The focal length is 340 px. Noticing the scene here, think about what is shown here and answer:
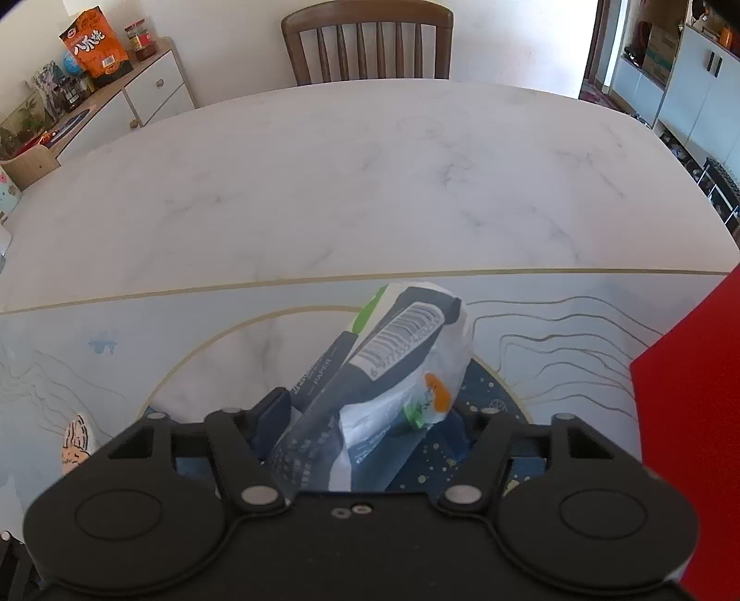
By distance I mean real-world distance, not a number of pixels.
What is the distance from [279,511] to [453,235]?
20.3cm

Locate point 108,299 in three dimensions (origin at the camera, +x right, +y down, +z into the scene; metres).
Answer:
(-0.208, -0.014, 0.227)

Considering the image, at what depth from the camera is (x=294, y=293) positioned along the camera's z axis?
0.209m

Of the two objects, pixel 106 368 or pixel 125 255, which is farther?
pixel 125 255

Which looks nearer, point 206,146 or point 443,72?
point 206,146

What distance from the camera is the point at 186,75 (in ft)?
2.622

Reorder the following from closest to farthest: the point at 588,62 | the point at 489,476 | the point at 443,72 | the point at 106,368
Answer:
the point at 489,476 < the point at 106,368 < the point at 443,72 < the point at 588,62

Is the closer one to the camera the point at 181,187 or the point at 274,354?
the point at 274,354

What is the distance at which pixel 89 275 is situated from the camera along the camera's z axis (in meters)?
0.244

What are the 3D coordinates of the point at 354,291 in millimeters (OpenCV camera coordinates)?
(-5, -15, 206)

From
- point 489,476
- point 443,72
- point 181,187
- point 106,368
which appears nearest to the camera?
point 489,476

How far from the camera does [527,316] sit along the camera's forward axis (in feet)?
0.612

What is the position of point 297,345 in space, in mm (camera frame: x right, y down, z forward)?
(-37, 17, 192)

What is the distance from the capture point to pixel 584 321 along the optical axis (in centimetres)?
18.1

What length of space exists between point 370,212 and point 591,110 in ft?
1.143

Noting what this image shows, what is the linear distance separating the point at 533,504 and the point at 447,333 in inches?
3.13

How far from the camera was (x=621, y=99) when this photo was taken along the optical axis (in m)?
1.677

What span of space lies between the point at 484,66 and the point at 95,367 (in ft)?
3.785

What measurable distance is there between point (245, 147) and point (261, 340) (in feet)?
0.712

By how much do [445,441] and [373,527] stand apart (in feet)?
0.386

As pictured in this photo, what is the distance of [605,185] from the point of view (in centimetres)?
23.8

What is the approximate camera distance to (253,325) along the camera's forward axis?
7.91 inches

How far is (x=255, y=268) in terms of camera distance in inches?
8.73
